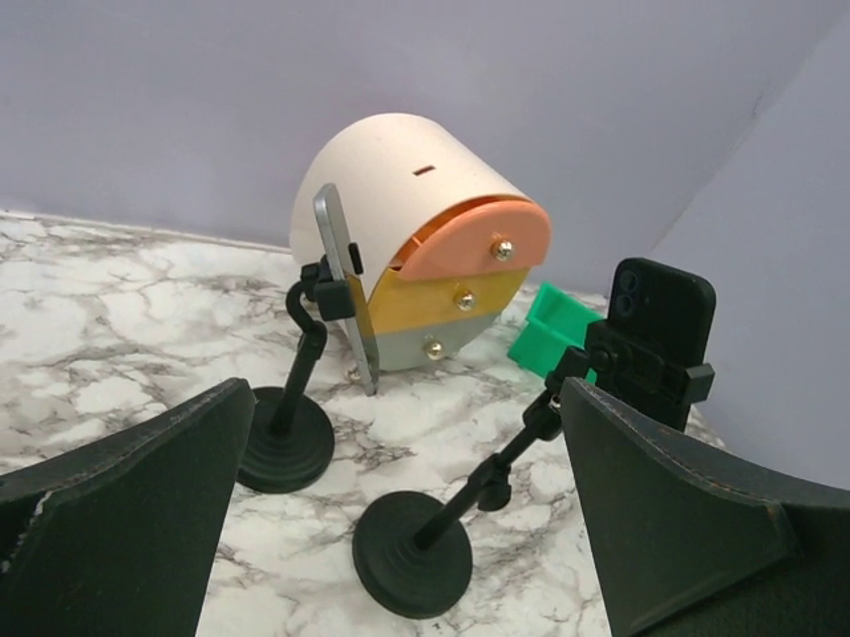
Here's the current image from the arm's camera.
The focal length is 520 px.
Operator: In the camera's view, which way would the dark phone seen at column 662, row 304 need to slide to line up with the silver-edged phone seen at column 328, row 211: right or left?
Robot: Left
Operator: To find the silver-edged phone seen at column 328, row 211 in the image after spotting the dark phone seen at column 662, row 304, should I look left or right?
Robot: Left
